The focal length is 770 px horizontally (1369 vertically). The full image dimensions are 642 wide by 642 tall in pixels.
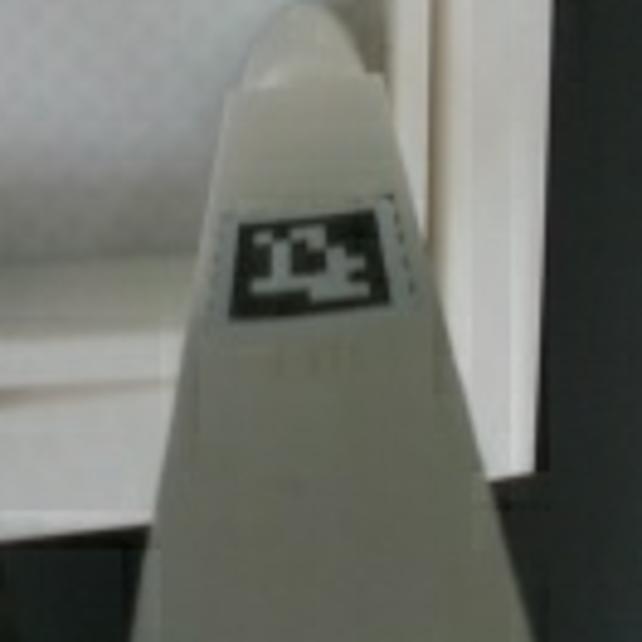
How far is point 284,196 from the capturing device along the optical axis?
11.2 centimetres

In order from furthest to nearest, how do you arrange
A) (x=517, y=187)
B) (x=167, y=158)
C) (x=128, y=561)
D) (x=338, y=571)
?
1. (x=128, y=561)
2. (x=167, y=158)
3. (x=517, y=187)
4. (x=338, y=571)

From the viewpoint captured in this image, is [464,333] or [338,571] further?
[464,333]

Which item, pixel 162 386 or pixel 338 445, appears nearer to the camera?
pixel 338 445

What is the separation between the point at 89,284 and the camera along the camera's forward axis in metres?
0.191

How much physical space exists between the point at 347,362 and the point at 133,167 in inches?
4.77

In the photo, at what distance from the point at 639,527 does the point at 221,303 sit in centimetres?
17.0

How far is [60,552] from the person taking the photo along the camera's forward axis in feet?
0.716

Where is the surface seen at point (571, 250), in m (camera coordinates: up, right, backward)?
(0.010, 0.065, -0.203)

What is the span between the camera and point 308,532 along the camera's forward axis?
67 mm

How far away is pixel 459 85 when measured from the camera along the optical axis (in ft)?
0.530

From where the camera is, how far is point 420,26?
0.158 meters

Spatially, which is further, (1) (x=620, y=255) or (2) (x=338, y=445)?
(1) (x=620, y=255)

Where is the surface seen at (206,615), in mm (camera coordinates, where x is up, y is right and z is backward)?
(-13, -9, -61)

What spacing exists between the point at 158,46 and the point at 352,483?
0.129 m

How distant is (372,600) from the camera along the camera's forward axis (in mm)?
61

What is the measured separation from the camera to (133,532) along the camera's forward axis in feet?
0.714

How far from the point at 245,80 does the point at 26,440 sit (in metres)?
0.071

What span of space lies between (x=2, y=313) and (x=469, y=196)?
0.368 feet

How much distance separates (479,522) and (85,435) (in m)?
0.133

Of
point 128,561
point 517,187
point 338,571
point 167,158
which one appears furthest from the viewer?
point 128,561

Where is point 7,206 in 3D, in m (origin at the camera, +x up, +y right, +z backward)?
(0.016, -0.080, -0.192)

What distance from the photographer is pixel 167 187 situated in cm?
19.2
